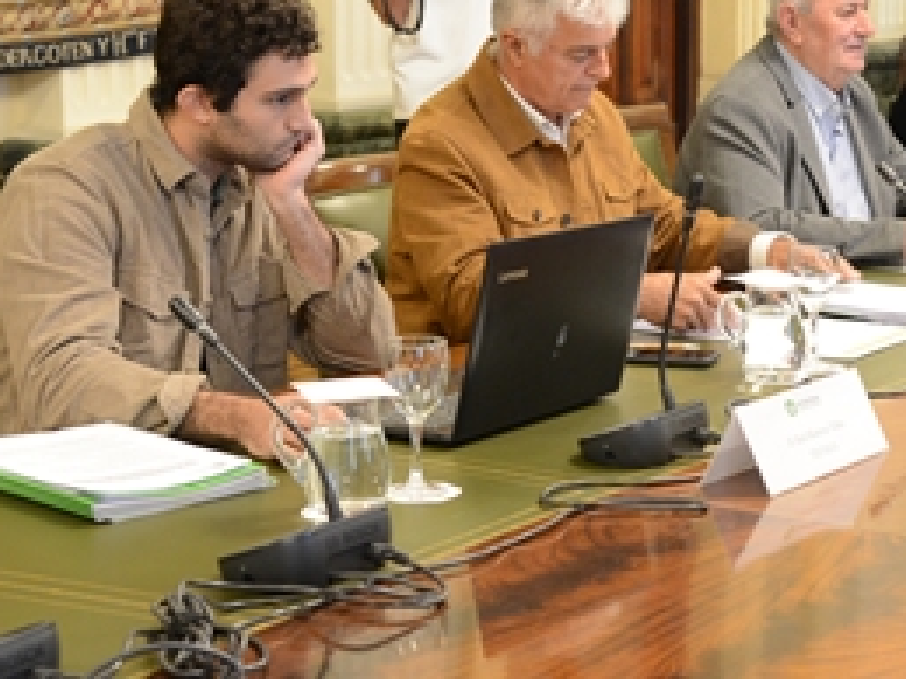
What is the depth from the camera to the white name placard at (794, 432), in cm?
242.0
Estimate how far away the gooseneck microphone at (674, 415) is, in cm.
243.2
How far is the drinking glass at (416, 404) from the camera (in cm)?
237.5
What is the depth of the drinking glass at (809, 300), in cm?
286.5
